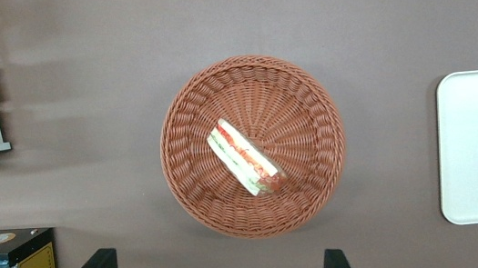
The basket is at a depth of 0.593 metres.
Relative to the camera, the sandwich sits at a depth of 0.521 metres.
The real width of the sandwich is roughly 0.054 metres.
The basket is approximately 0.292 metres in width.
